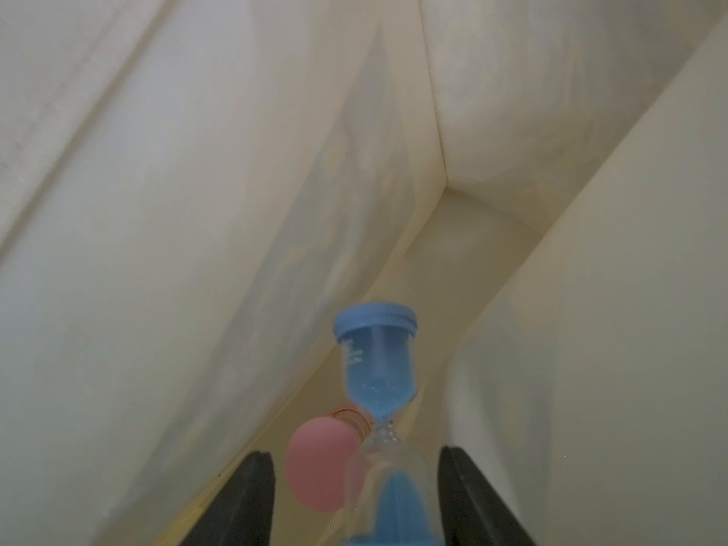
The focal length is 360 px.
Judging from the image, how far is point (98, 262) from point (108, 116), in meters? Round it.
about 0.04 m
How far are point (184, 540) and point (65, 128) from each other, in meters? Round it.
about 0.09 m
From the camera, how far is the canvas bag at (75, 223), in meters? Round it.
about 0.09 m
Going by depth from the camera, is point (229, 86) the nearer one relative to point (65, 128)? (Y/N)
N
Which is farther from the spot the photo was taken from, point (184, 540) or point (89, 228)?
point (89, 228)
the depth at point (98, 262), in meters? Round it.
about 0.10 m
